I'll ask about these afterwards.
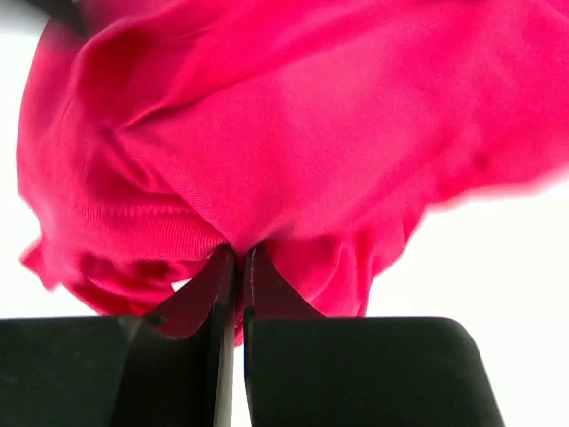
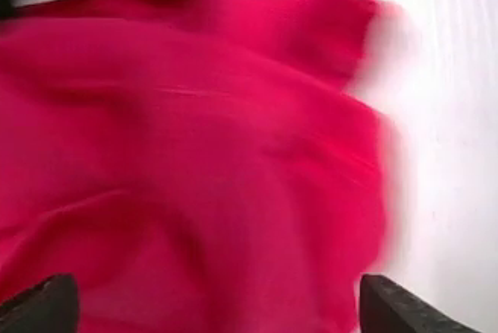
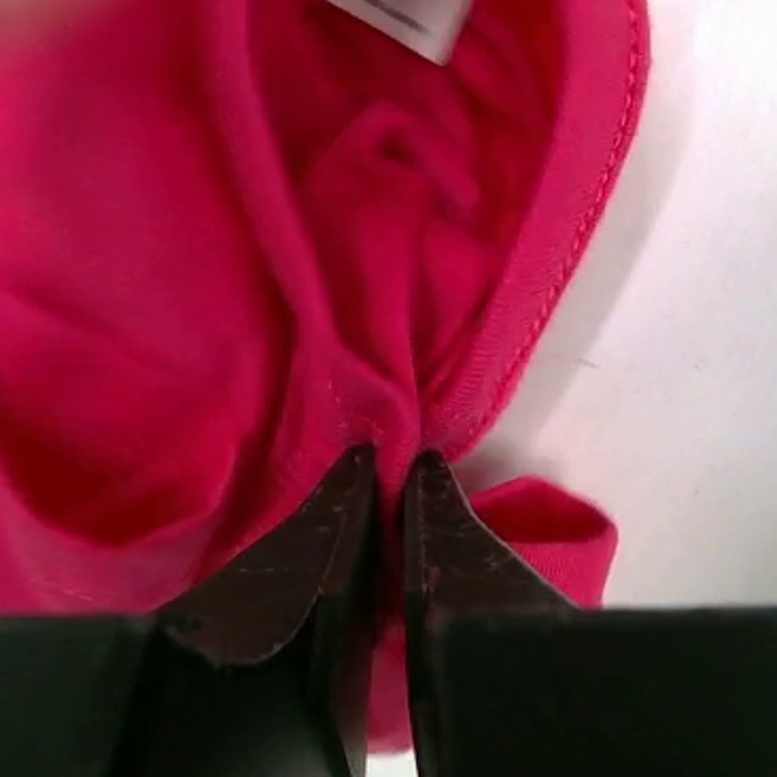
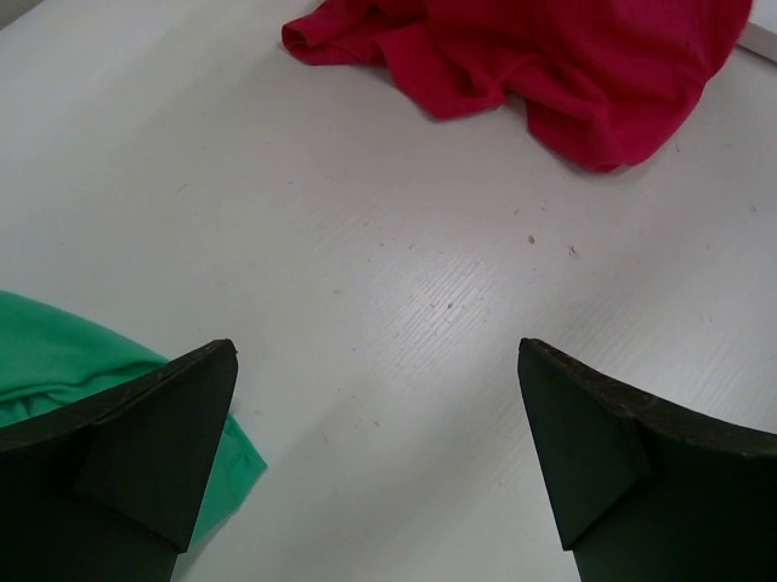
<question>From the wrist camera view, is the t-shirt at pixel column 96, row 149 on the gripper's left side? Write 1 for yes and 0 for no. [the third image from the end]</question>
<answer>1</answer>
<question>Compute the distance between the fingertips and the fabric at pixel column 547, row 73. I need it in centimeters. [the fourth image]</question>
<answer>Roughly 27.8 cm.</answer>
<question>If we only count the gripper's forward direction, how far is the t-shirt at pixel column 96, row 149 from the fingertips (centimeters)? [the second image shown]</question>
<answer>Roughly 4.9 cm.</answer>
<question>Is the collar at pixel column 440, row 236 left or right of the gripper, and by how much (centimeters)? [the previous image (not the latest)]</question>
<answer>Right by 0.9 cm.</answer>
